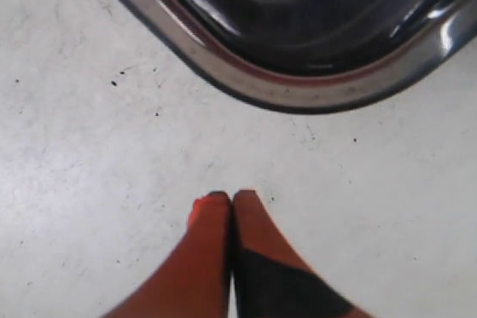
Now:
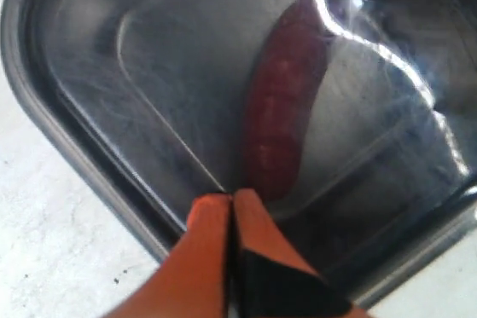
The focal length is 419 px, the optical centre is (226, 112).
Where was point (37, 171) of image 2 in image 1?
out of view
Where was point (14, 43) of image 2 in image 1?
out of view
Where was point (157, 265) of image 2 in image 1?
[156, 64]
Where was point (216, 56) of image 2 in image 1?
out of view
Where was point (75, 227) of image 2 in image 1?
[61, 25]
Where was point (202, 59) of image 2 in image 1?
out of view
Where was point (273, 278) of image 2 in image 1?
on the gripper
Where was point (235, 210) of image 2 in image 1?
on the gripper
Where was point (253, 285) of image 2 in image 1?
on the gripper
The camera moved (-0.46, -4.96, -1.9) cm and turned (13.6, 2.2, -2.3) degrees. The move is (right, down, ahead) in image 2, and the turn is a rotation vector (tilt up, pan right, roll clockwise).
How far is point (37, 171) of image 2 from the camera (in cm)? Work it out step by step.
Match in image 1: out of view, so can't triangulate
Depth by eye ≈ 19.2 cm
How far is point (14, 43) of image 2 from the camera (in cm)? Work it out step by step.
Match in image 1: out of view, so can't triangulate
Depth by eye ≈ 12.4 cm
